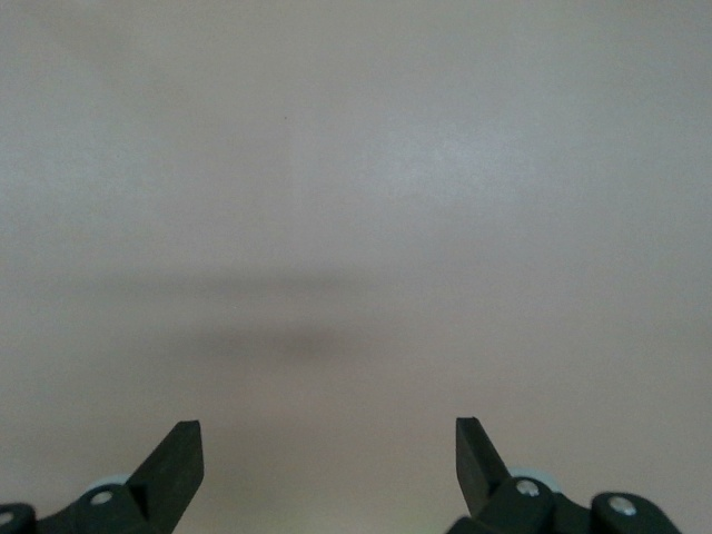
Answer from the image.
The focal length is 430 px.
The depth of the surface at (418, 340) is 615 millimeters.
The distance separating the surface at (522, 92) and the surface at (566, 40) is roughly 85 millimeters.
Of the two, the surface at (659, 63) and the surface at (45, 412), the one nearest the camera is the surface at (659, 63).
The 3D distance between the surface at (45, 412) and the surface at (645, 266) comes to 898 millimeters.
